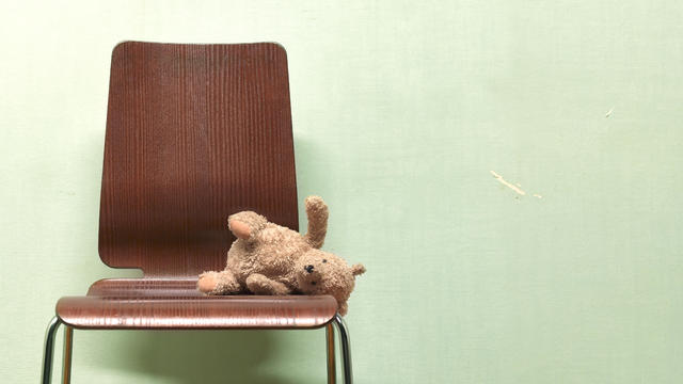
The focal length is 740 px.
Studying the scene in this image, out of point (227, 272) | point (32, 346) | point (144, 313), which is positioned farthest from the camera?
point (32, 346)

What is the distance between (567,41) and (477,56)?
169 millimetres

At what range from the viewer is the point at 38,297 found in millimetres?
1271

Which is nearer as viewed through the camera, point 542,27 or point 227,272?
point 227,272

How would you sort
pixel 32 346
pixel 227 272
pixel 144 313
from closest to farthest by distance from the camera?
pixel 144 313
pixel 227 272
pixel 32 346

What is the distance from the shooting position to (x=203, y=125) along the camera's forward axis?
1155 millimetres

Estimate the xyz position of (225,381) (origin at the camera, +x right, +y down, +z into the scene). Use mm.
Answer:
(-200, 328, 1282)

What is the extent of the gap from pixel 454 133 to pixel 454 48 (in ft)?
0.51

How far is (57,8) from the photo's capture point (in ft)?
4.24

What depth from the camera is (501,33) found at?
134 cm

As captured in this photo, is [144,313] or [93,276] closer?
[144,313]

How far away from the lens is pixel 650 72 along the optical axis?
53.7 inches

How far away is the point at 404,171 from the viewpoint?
4.32ft

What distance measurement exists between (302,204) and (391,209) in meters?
0.16

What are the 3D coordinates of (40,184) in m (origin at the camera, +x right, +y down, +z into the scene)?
(-0.52, -0.01, 1.28)

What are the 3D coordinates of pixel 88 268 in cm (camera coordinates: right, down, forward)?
(-44, 13, 128)

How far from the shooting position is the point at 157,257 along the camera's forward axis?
114cm

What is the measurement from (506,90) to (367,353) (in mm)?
534

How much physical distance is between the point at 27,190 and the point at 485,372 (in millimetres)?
862

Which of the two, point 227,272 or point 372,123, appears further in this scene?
point 372,123

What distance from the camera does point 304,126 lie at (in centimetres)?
131

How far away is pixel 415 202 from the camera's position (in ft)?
4.32

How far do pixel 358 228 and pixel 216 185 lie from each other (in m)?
0.28
